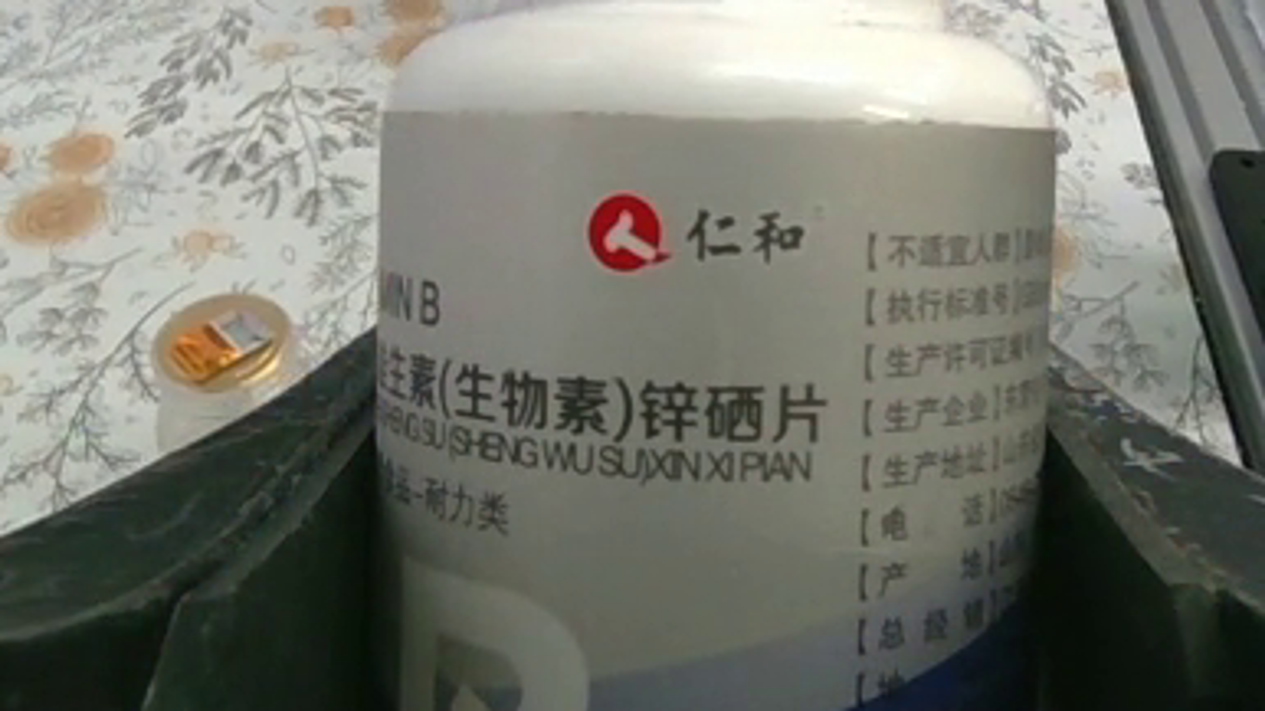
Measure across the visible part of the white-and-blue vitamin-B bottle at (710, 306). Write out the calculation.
Real size ≈ 4.5 cm
Edges: (386, 301), (1045, 313)
Size in the image = √((1045 - 386)² + (313 - 301)²) = 659 px
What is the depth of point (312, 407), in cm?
10.7
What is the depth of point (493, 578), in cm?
8.8
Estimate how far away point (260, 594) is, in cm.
8.2
